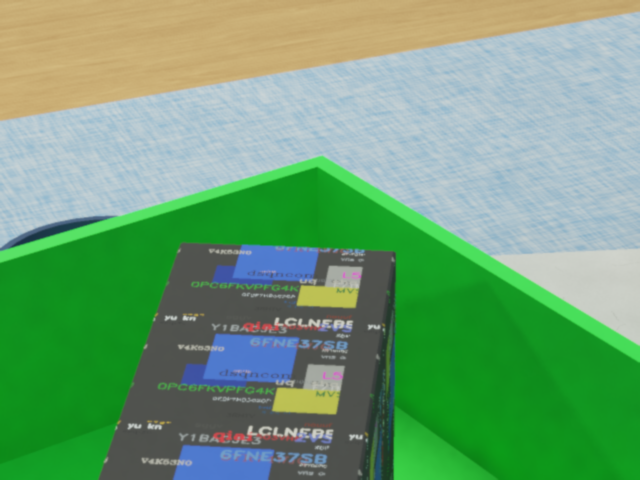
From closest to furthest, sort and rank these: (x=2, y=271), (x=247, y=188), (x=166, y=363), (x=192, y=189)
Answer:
(x=166, y=363) < (x=2, y=271) < (x=247, y=188) < (x=192, y=189)

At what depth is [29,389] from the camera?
69.5 centimetres

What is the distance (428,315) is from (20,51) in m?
1.990

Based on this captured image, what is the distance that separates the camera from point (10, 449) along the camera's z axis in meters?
0.699

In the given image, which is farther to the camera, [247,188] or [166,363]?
[247,188]

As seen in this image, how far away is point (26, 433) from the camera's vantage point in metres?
0.701

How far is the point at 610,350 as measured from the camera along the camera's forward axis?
0.622 meters

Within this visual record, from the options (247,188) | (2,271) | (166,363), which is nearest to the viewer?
(166,363)

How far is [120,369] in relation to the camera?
0.713m

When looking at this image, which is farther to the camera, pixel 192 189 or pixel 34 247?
pixel 192 189

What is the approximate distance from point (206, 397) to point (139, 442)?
27 millimetres

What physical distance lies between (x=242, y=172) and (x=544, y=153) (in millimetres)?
129

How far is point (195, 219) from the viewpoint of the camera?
70.8 centimetres

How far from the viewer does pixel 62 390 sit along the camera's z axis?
2.305ft

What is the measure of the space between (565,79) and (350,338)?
0.433 meters

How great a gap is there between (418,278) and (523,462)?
6.9 centimetres

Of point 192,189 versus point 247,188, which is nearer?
point 247,188

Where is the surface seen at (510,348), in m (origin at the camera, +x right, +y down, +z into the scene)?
(0.059, 0.033, 0.664)

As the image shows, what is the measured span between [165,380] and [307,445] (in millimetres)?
49

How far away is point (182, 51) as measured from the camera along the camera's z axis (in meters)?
2.626

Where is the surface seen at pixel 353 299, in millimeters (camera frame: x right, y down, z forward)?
(9, 17, 604)

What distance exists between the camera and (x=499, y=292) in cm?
66.0

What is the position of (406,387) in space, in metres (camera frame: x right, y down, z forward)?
(0.029, 0.049, 0.720)
